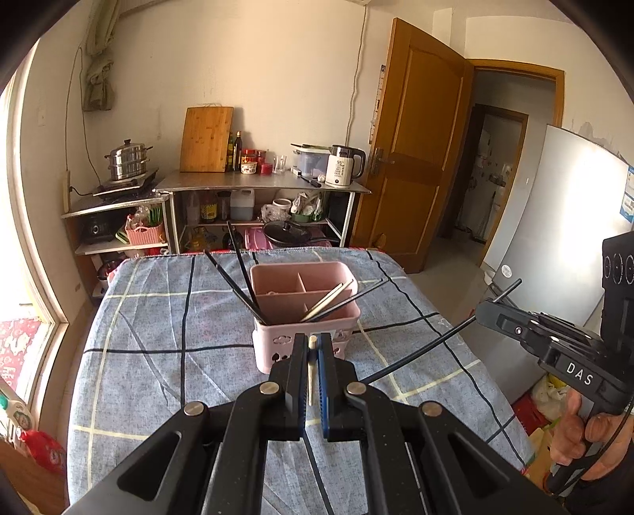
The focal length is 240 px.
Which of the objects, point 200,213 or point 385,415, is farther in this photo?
point 200,213

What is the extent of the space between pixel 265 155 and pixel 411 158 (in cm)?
98.1

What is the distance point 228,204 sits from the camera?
1.480 m

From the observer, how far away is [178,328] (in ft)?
1.272

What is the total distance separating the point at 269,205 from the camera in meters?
1.582

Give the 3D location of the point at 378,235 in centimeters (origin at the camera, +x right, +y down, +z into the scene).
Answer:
(46.2, -30.8, 171.3)

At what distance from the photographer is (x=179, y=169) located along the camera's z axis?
128.4cm

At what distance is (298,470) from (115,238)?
151.9cm

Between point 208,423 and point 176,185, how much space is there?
51.56 inches

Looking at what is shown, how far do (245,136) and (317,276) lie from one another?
4.631ft

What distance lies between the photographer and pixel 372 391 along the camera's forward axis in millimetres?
76

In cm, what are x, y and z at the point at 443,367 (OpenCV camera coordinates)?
(24.9, 17.4, 39.9)

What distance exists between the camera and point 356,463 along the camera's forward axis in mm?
253

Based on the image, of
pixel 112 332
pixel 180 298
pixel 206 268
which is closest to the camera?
pixel 112 332

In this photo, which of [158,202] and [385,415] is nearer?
[385,415]

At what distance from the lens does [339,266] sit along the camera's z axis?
0.388m

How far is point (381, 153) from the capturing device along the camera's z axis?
1.340 metres
